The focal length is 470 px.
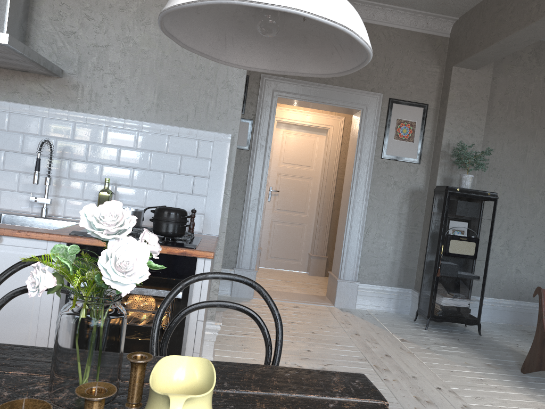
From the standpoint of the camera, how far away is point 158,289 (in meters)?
2.29

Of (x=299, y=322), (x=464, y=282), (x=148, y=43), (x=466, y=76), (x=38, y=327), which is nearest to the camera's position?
(x=38, y=327)

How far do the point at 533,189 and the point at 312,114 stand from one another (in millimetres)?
3110

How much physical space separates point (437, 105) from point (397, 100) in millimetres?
473

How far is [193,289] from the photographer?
236cm

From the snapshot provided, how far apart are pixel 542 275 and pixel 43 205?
17.3ft

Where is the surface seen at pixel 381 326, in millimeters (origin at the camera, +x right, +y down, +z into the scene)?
(877, 1206, 4674)

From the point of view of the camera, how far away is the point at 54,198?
292 centimetres

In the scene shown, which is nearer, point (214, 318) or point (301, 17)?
point (301, 17)

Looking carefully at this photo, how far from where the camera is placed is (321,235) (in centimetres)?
703

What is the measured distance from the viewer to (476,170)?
17.0ft

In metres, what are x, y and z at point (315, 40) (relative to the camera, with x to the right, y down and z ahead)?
(0.05, -0.33, 0.96)

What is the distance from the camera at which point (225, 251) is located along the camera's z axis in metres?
5.08

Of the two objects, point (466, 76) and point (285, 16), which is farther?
point (466, 76)

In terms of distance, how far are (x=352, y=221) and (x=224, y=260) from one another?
4.81ft

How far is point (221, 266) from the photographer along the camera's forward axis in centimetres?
311

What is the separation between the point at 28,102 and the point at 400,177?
3.71m

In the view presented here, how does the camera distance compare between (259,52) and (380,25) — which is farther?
(380,25)

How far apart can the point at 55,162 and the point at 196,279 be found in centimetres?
191

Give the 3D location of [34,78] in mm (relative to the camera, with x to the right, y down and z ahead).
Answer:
(-1601, -780, 2920)

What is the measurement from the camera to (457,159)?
504 cm

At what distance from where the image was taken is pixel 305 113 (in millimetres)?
6925

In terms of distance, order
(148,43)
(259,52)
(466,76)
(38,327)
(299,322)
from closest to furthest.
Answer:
(259,52), (38,327), (148,43), (299,322), (466,76)
